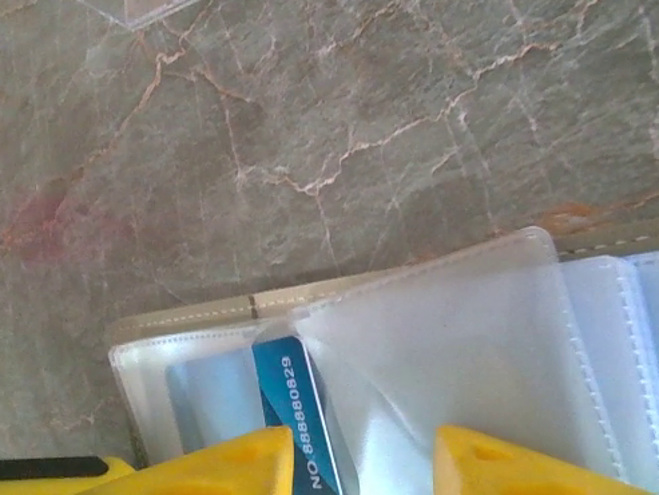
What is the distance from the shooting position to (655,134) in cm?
7.9

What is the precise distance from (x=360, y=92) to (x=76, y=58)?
0.438 feet

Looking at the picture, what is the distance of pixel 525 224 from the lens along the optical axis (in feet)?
0.301

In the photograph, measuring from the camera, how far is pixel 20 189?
226 mm

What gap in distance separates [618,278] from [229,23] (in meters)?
0.118

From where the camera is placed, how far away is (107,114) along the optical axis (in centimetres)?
18.3

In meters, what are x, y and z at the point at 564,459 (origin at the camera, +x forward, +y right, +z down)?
(0.080, 0.037, 0.034)

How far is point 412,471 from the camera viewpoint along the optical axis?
0.096m

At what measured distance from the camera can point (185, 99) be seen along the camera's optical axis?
0.156 m

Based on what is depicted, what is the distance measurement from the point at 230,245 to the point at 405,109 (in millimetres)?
61

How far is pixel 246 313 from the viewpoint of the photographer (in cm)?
13.7

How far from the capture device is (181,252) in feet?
0.510

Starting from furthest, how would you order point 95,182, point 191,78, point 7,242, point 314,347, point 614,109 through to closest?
point 7,242, point 95,182, point 191,78, point 314,347, point 614,109

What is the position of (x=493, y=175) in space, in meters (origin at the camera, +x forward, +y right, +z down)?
(0.096, 0.031, -0.013)

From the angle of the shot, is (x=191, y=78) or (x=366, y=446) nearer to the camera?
(x=366, y=446)

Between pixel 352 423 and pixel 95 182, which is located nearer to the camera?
pixel 352 423

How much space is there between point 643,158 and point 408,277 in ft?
0.144

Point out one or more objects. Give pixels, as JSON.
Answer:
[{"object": "raised clear sleeve", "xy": [465, 341]}]
